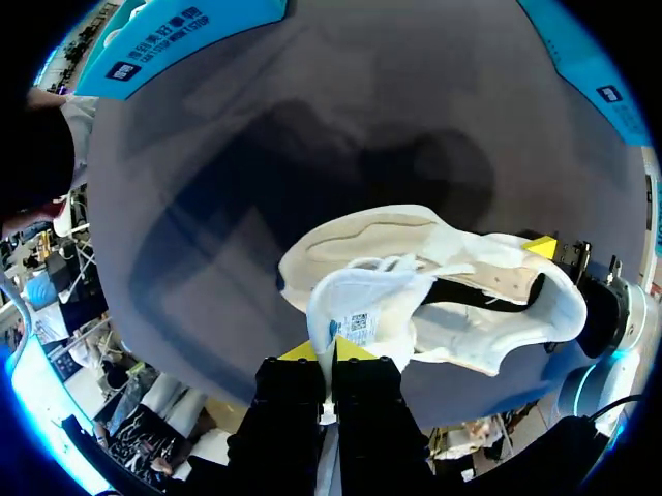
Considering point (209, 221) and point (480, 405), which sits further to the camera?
point (480, 405)

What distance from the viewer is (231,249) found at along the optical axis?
240mm

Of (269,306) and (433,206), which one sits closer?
(433,206)

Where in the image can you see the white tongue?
(362, 310)

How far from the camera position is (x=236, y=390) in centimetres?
32.3

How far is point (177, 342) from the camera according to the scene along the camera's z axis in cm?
31.9

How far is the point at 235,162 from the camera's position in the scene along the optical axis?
0.687 feet

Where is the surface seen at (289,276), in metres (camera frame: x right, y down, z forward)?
(-0.032, 0.018, 0.171)

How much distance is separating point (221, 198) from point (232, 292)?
0.12m

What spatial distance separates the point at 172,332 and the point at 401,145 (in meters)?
0.46

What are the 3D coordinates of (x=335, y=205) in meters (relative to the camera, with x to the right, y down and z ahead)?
(0.006, -0.046, 0.207)

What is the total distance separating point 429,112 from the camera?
0.17 m

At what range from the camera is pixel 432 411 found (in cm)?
27.2

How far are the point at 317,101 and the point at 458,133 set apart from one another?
0.476 feet

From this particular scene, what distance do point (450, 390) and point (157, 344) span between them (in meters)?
0.58

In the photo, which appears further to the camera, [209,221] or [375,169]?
[209,221]

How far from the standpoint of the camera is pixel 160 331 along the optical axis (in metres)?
0.32

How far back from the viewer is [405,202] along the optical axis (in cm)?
19.5
